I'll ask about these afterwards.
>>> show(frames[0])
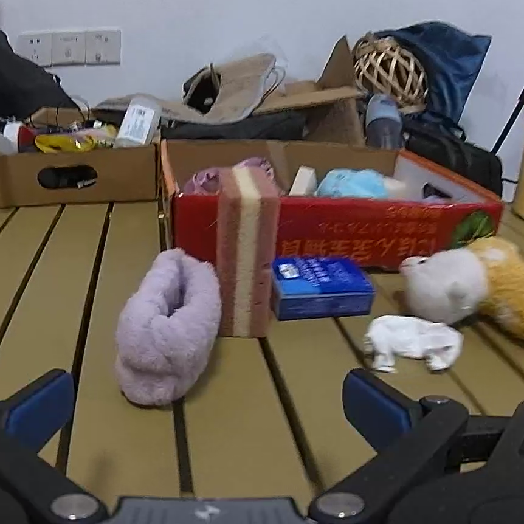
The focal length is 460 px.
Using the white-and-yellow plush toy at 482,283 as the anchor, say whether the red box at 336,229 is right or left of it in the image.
Left
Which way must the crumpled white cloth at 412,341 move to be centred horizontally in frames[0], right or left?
Left
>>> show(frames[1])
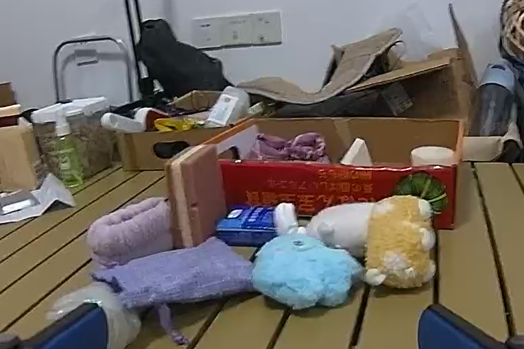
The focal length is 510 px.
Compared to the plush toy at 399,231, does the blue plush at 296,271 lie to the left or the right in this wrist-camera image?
Left
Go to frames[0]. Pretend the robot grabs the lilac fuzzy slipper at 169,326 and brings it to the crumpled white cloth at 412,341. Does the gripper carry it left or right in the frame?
Right
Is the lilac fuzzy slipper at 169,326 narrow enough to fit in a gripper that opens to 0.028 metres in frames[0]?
No
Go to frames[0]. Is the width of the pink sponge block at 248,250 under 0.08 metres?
Yes
